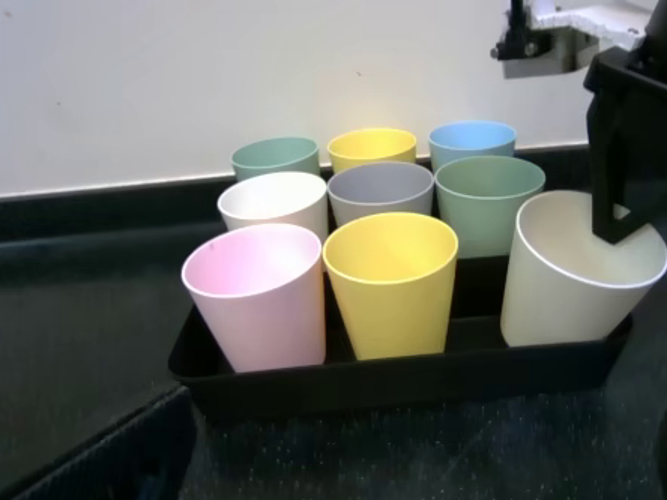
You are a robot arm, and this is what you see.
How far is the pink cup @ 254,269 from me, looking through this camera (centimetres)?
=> 32.0 centimetres
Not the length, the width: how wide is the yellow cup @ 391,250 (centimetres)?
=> 6.7 centimetres
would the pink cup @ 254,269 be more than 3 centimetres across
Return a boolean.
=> true
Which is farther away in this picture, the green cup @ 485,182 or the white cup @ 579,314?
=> the green cup
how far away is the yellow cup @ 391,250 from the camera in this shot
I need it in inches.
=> 12.9 inches
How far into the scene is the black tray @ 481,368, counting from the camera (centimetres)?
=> 28.6 centimetres
